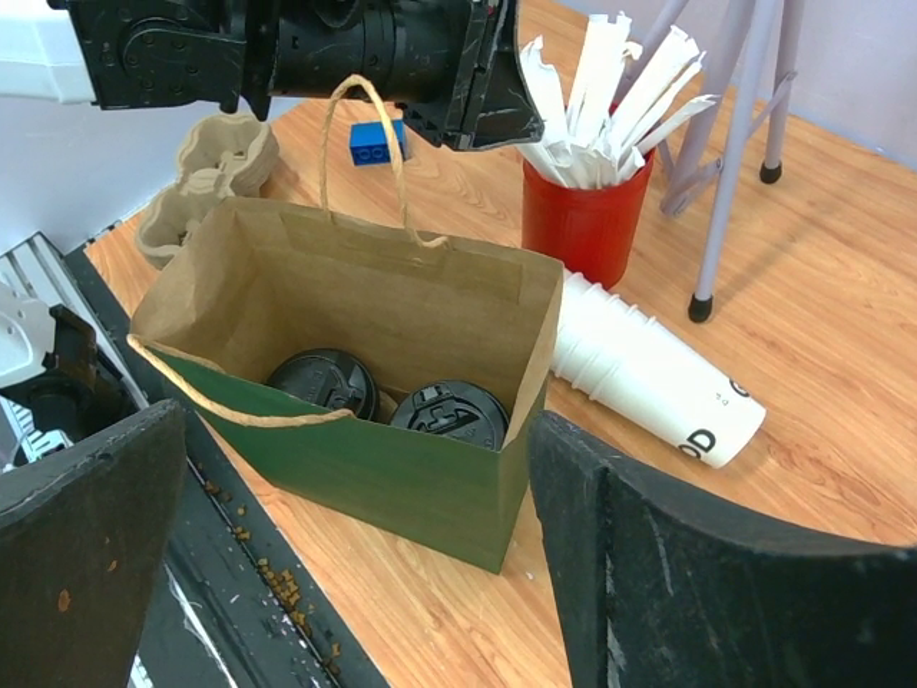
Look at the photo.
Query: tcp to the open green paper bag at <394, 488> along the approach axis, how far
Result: ~3.8 in
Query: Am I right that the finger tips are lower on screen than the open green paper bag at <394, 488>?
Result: no
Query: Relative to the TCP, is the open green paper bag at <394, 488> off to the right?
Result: yes
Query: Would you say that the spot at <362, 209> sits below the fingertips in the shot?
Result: no
